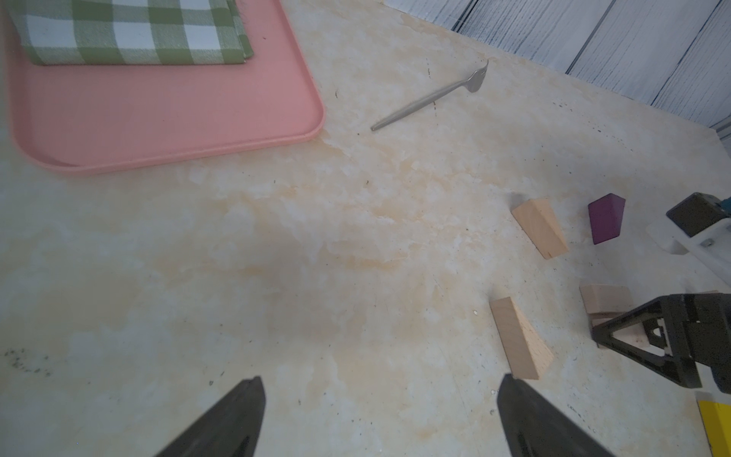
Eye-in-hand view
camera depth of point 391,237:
24.1 cm
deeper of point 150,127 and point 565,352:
Point 565,352
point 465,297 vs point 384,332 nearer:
Point 384,332
